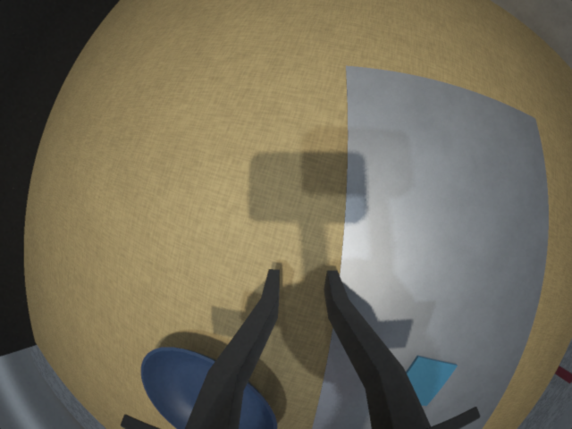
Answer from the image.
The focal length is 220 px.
> Roughly how far is point [354, 244] from the bowl at [183, 384] in the actual scene?
~19.5 centimeters.
> For this photo, is the tile at [429, 376] or the bowl at [183, 384] closer to the camera?
The tile.
> Which of the two, point [69, 151] or point [375, 44], is further from the camera?
Point [69, 151].
> Check whether the distance from the camera to point [391, 37] is below 32 centimeters. Return a boolean.
True
> please estimate depth for point [354, 244]
~13.5 centimeters.
> Would point [165, 182] be more than 22 centimeters from the camera in this shot? Return a boolean.
False
> Which is nearer to the camera, would you say: point [370, 202] or point [251, 71]?
Point [370, 202].
> What's the distance between point [370, 202] and the tile at [429, 376]?
~14.8 centimeters.
